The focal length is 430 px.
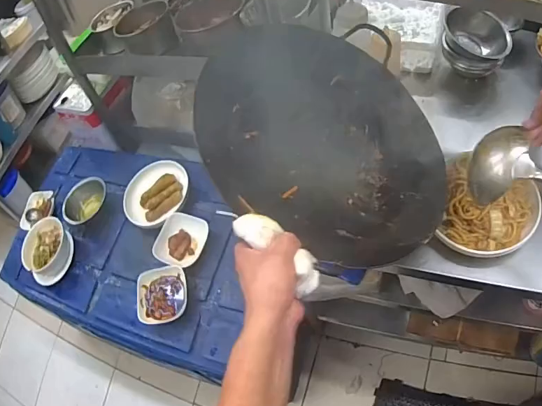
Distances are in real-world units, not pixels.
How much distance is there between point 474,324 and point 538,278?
344 millimetres

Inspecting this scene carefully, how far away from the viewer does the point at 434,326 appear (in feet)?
3.396

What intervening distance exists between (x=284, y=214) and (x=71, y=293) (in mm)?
921

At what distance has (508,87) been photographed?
905mm

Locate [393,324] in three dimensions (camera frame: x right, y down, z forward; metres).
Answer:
(0.385, 0.399, 1.320)

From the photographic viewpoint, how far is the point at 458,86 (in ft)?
3.156

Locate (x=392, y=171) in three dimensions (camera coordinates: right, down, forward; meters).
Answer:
(0.213, -0.057, 0.734)

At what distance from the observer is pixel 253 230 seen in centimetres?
48.2

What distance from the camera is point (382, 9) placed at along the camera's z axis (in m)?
1.157

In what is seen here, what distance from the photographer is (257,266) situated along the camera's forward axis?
17.42 inches

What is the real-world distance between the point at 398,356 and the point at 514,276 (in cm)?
86.4

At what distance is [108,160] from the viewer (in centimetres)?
161.3

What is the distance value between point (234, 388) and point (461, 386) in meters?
1.246

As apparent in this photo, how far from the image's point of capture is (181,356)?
114.1 cm

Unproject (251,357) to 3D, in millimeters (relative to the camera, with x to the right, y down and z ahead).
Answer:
(-25, 147, 399)

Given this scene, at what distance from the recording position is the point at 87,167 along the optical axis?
1.614 m
